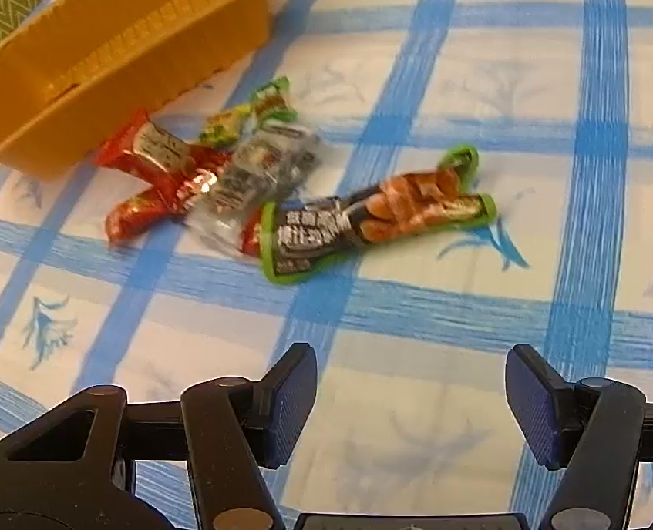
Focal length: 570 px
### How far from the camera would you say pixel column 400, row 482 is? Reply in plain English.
It's 21.7 centimeters away.

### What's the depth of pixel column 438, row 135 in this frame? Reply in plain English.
That's 31.0 centimeters.

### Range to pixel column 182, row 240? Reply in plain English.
The depth is 33.4 centimeters.

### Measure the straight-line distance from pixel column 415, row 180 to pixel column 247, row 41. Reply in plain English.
It comes to 21.0 centimeters.

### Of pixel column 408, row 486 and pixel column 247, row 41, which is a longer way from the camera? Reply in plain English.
Pixel column 247, row 41, I'd say.

